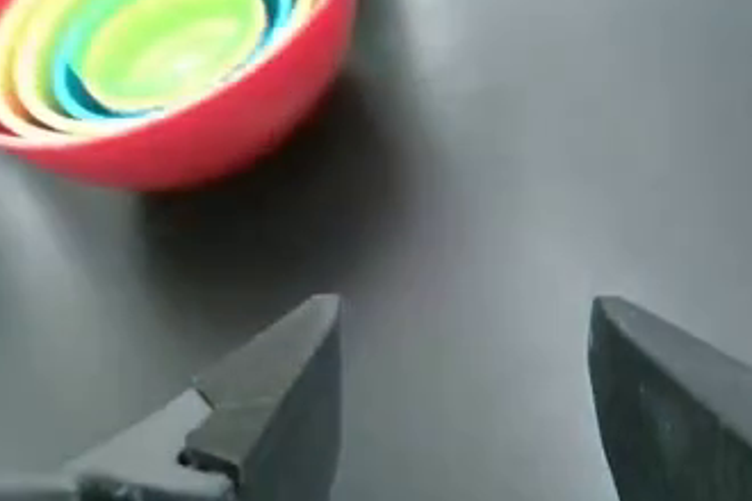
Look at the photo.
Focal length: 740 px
With the gripper as reference, the red bowl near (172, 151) sits to the left.
The distance between the lens and the red bowl is forty-one centimetres.
